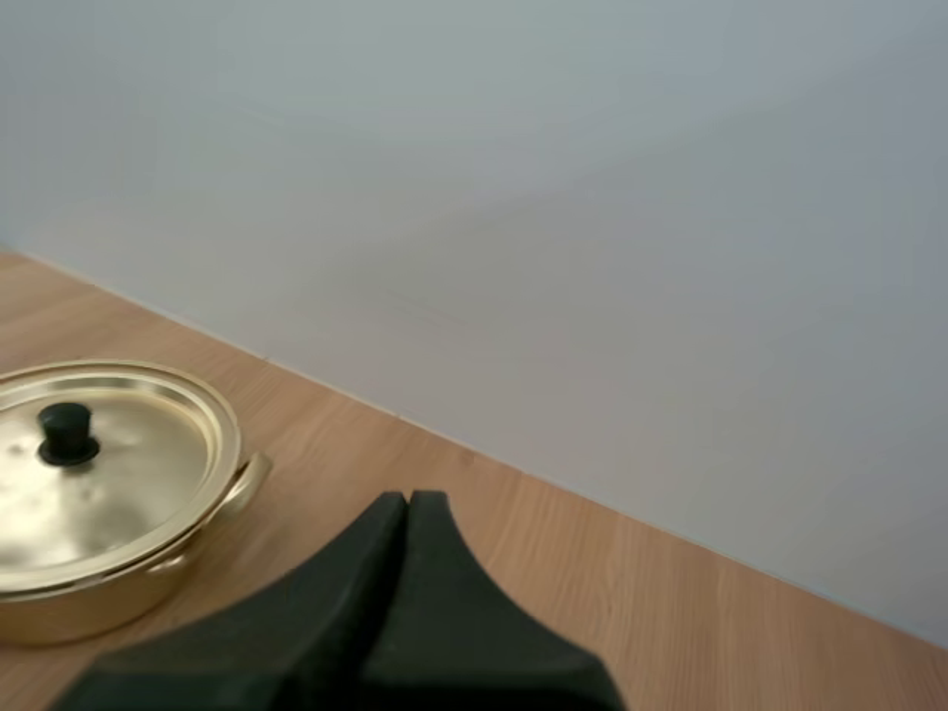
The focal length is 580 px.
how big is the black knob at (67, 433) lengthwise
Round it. 3 centimeters
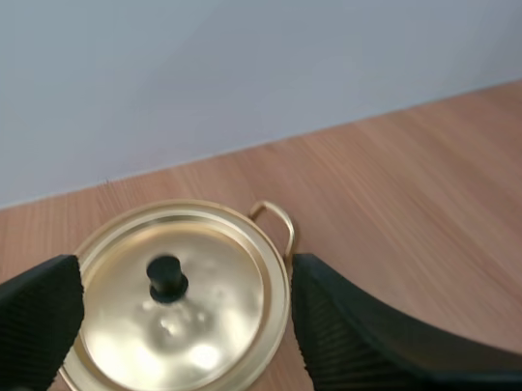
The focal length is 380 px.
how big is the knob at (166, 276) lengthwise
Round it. 3 centimeters
